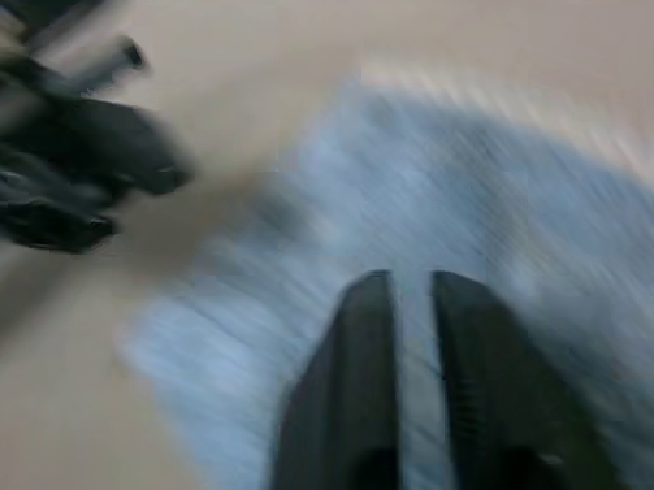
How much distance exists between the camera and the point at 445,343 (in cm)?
7.8

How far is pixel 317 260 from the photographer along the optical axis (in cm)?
16.5

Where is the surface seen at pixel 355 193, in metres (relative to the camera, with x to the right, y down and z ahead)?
(0.010, -0.018, 0.177)

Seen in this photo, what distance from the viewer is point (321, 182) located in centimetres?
18.8

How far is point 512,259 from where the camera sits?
0.131 m

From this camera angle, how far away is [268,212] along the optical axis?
7.51 inches

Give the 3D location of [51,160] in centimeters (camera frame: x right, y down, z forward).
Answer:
(-8.4, -2.6, 16.0)

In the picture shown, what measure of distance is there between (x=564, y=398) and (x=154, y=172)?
0.119 metres

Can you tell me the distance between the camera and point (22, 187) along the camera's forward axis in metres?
0.158

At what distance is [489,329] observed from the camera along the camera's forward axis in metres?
0.074

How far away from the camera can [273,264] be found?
6.80 inches

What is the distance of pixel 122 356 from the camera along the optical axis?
182mm

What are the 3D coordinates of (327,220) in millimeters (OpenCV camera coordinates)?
(0, -8, 175)
